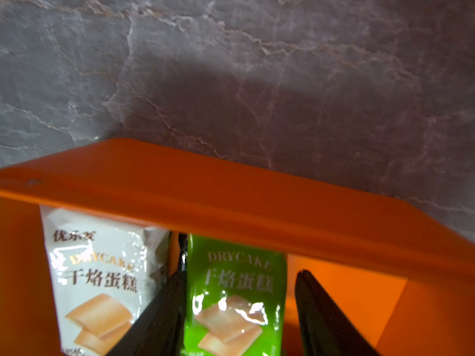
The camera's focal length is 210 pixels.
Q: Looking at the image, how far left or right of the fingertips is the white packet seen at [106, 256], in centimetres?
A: left: 5.6 cm
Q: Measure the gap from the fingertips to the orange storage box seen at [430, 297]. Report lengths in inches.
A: ~3.8 in
